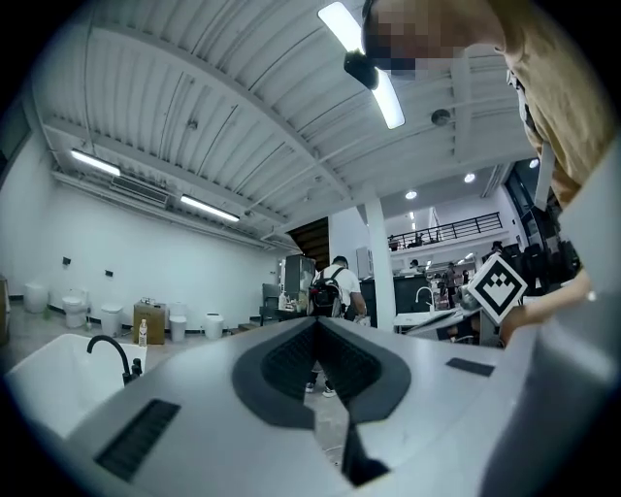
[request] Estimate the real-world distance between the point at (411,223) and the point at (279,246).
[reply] 7.50m
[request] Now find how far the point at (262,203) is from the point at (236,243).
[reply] 1.76m
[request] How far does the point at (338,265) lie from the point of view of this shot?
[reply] 1.65m
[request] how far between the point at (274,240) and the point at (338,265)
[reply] 3.11m
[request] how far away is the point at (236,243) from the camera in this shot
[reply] 3.95m
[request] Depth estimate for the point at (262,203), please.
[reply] 2.91m
